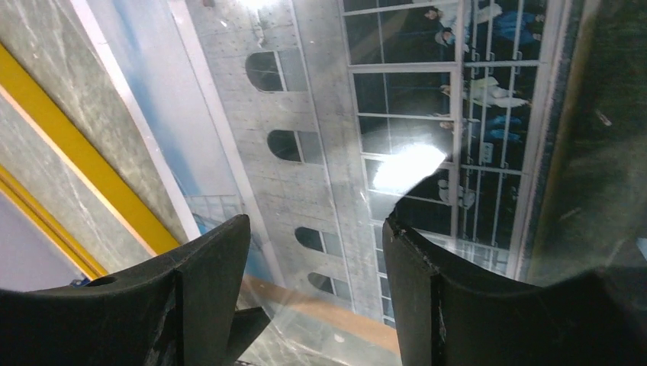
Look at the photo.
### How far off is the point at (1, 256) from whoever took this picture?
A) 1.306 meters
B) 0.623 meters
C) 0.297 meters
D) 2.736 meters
B)

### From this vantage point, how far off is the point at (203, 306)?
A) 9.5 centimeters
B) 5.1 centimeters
A)

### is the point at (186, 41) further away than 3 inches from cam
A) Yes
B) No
A)

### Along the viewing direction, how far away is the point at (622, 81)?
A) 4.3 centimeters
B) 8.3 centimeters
B)

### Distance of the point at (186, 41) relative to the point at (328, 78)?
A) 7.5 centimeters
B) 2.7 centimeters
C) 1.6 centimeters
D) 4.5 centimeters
A)

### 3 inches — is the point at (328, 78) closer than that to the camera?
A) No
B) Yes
A)

